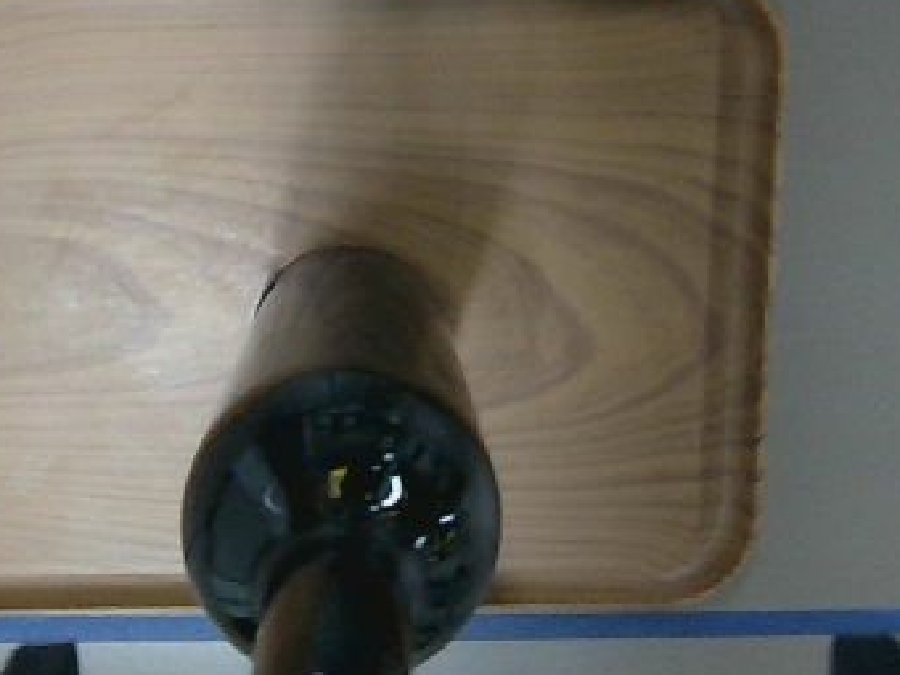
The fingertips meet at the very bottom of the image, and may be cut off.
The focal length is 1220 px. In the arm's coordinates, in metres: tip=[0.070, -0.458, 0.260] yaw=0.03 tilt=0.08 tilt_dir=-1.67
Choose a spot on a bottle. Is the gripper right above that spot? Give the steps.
Bottle: at (340, 525)
Where the gripper would land: (412, 397)
Error right in the picture ≈ -0.016 m
Error up in the picture ≈ -0.020 m
Picture right, in the arm's axes = (cos(yaw), sin(yaw)) = (cos(0.03), sin(0.03)) = (1.000, 0.030)
Picture up, in the arm's axes = (-sin(yaw), cos(yaw)) = (-0.030, 1.000)
Move = error right · picture right + error up · picture up = -0.016 · (1.000, 0.030) + (-0.020) · (-0.030, 1.000) = (-0.015, -0.020) m
Goal = tip + move = (0.070, -0.458) + (-0.015, -0.020) = (0.055, -0.478) m
Length of the move = √((-0.015)² + (-0.020)²) = 0.025 m
Lined up (within 0.02 m)? 0.025 ≥ 0.02, so no
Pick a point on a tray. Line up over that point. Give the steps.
Tray: at (88, 157)
Where the gripper would land: (412, 397)
Error right in the picture ≈ -0.104 m
Error up in the picture ≈ 0.034 m
Picture right, in the arm's axes = (cos(yaw), sin(yaw)) = (cos(0.03), sin(0.03)) = (1.000, 0.030)
Picture up, in the arm's axes = (-sin(yaw), cos(yaw)) = (-0.030, 1.000)
Move = error right · picture right + error up · picture up = -0.104 · (1.000, 0.030) + 0.034 · (-0.030, 1.000) = (-0.105, 0.031) m
Goal = tip + move = (0.070, -0.458) + (-0.105, 0.031) = (-0.035, -0.427) m
Length of the move = √((-0.105)² + 0.031²) = 0.109 m
Lined up before moving (within 0.02 m)? 0.109 ≥ 0.02, so no
